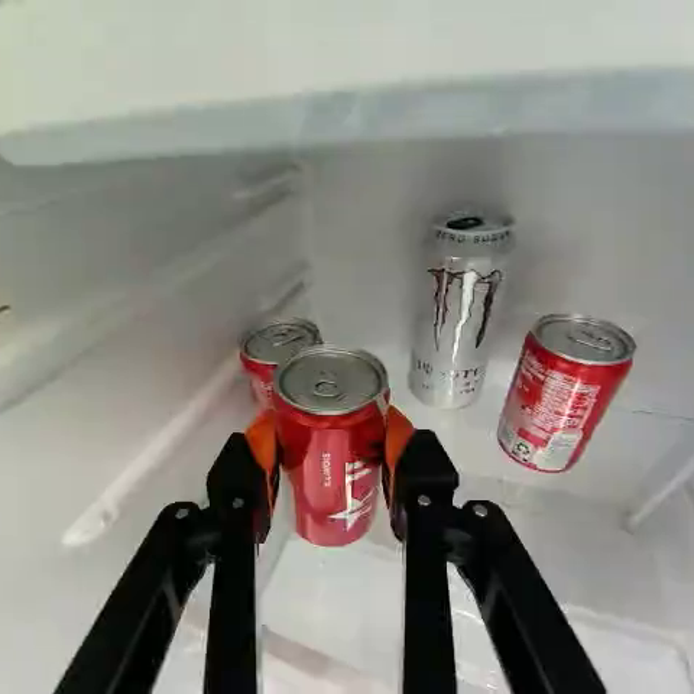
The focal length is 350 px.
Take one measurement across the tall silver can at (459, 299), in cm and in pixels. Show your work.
True span ≈ 15.8 cm
Edges: (441, 408), (475, 213)
Span in pixels = √((475 − 441)² + (408 − 213)²) = 198 px
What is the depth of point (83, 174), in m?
0.14
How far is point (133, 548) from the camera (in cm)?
19.2
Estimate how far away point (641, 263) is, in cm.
24.9
